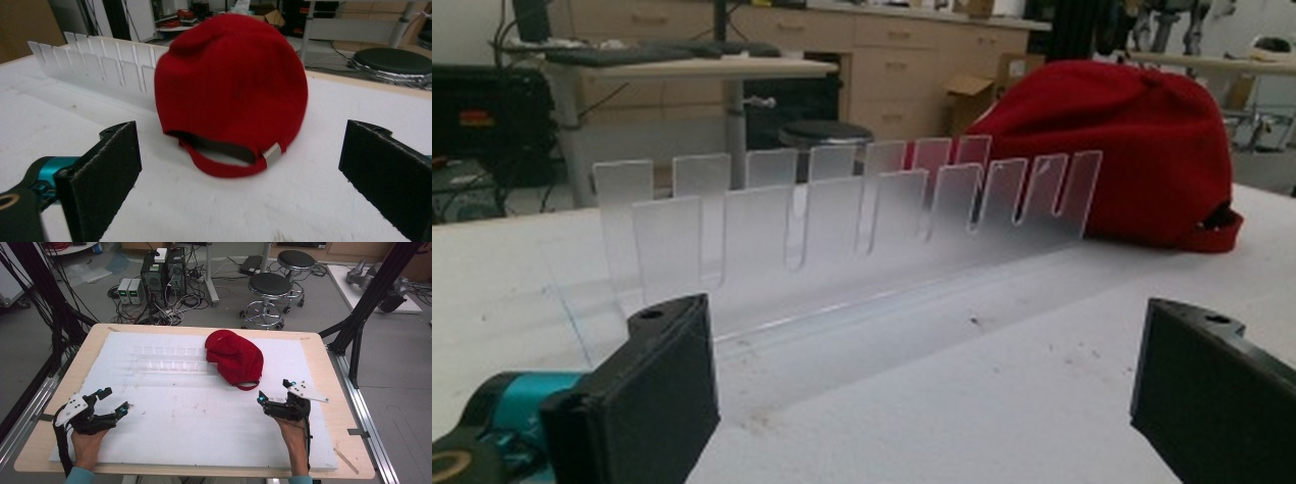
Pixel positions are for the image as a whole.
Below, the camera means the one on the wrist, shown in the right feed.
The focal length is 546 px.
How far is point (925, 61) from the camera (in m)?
2.948
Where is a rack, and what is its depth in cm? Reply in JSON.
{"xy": [843, 219], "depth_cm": 25.2}
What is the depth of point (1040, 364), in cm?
24.2
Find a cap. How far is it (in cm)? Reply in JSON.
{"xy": [1116, 151], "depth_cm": 35.4}
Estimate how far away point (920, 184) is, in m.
0.272
